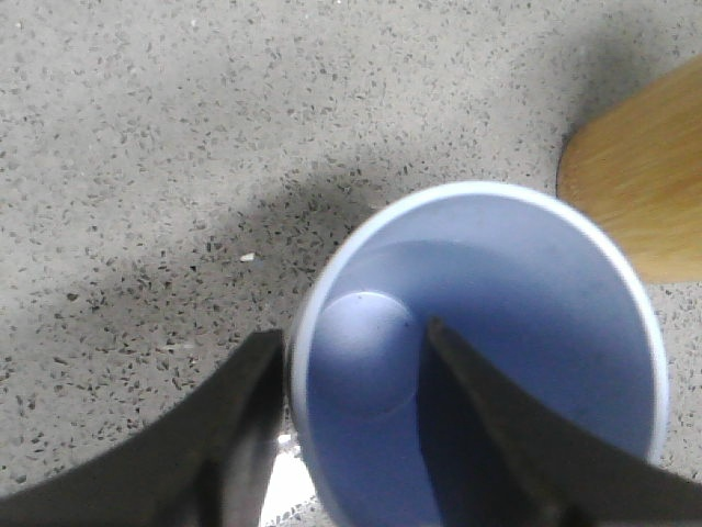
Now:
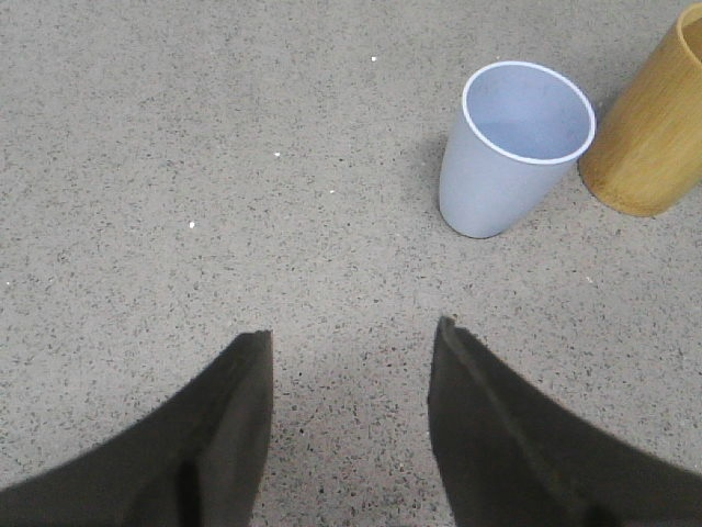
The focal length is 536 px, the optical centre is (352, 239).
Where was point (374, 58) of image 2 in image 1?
out of view
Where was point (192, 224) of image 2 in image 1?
out of view
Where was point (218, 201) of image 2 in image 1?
out of view
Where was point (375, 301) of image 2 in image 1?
out of view
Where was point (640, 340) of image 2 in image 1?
out of view
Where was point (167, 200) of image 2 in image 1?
out of view
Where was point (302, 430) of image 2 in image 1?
out of view
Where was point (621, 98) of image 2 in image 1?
[660, 124]
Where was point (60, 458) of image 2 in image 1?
out of view
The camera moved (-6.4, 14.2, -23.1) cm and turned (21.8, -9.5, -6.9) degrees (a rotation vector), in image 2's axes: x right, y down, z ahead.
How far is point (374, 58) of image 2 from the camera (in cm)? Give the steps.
Same point in image 1: out of view, so can't triangulate
Depth ≈ 47.5 cm
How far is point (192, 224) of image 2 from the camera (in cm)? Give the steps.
Same point in image 1: out of view, so can't triangulate
Depth ≈ 37.1 cm
